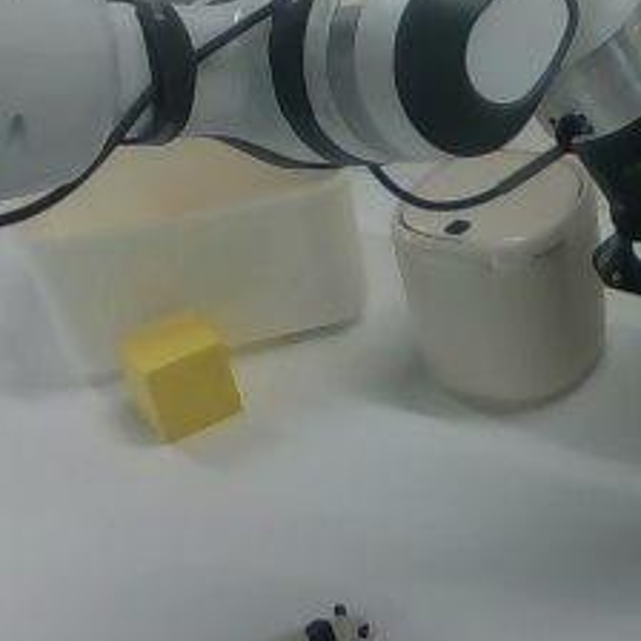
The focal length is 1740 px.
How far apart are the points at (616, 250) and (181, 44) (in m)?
0.276
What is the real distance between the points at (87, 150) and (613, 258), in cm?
37.9
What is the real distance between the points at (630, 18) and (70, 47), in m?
0.318
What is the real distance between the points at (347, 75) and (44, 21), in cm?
19.0
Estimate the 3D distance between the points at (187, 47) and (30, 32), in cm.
19.8
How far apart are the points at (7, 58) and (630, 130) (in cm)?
37.2
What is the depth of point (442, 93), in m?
0.768
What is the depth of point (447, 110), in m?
0.773
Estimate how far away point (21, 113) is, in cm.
61.1
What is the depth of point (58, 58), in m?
0.619
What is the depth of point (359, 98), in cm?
78.4
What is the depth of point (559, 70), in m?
0.856
